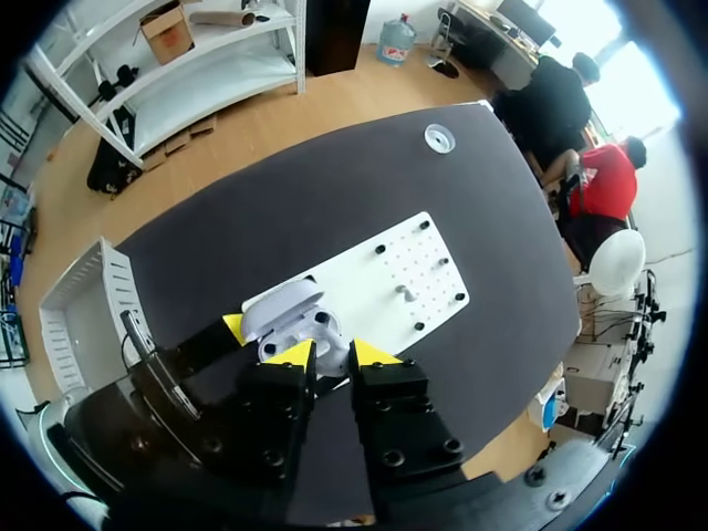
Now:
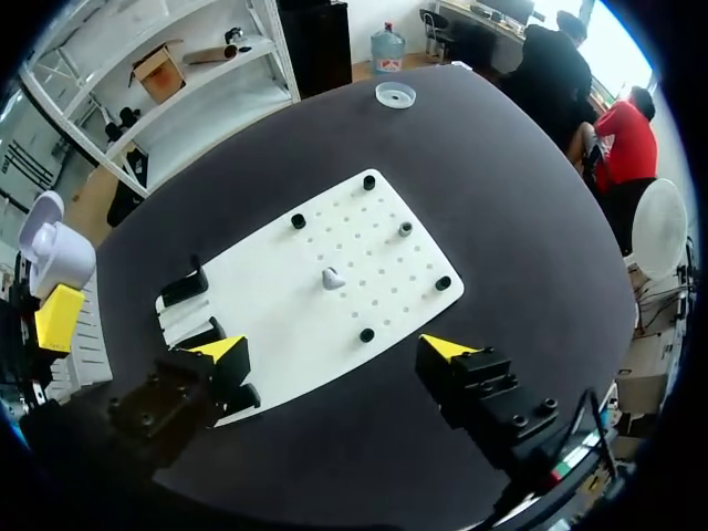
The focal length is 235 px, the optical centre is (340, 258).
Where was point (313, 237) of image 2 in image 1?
[388, 261]
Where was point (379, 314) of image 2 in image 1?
[425, 313]
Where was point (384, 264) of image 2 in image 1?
[429, 283]
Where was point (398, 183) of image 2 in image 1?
[441, 225]
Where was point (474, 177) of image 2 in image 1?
[483, 223]
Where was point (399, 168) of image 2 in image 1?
[440, 212]
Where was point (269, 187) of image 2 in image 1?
[349, 212]
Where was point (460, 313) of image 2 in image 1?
[465, 314]
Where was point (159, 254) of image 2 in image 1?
[235, 258]
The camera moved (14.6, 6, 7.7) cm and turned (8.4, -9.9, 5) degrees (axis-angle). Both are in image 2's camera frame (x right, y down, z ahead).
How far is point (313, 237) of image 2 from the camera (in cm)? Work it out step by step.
Same point in image 1: (388, 261)
Lens distortion: small
Corrected for the turn = (388, 261) rotated by (-8.4, 9.9, -5) degrees = (435, 291)
Shift in x = 435 − 313 = 122 px
Pixels from centre = 435 − 340 = 95 px
Depth = (focal length × move right − pixels from centre × move ahead) / shift = (235 × 14.6 − 95 × 7.7) / 122 = (3431 − 731.5) / 122 = 2699.5 / 122 = 22.1 cm
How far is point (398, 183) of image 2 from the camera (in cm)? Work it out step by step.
Same point in image 1: (441, 225)
Lens distortion: too large to triangulate
Estimated depth ≈ 23.9 cm
